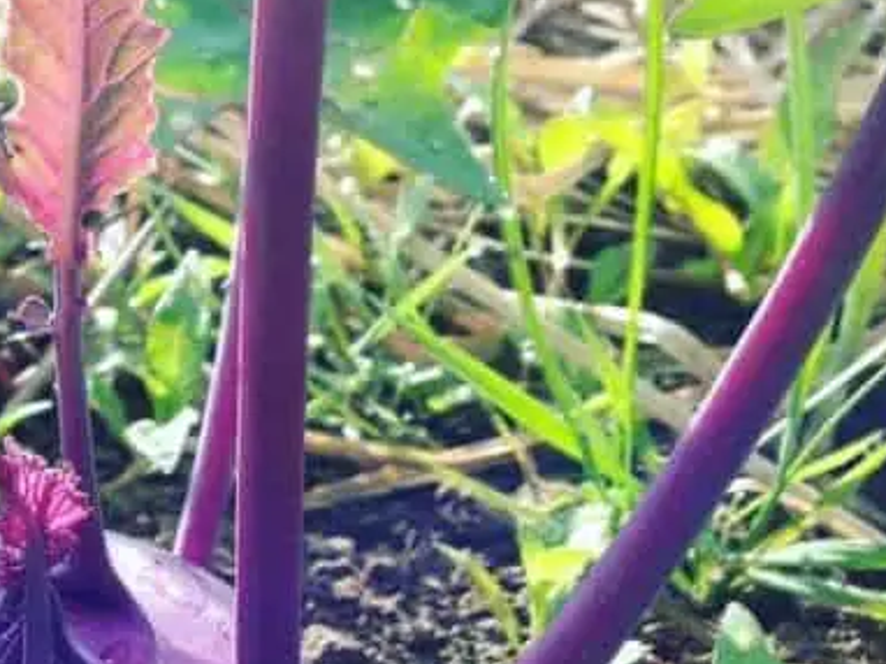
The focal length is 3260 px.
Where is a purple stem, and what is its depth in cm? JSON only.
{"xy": [80, 435], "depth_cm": 39.9}
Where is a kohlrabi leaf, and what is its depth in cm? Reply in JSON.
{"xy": [77, 22], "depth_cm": 37.2}
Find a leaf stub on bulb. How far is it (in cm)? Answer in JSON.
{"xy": [31, 595], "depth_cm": 37.8}
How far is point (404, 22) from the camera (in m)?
0.446
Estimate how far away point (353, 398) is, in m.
0.602
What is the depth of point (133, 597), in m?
0.400
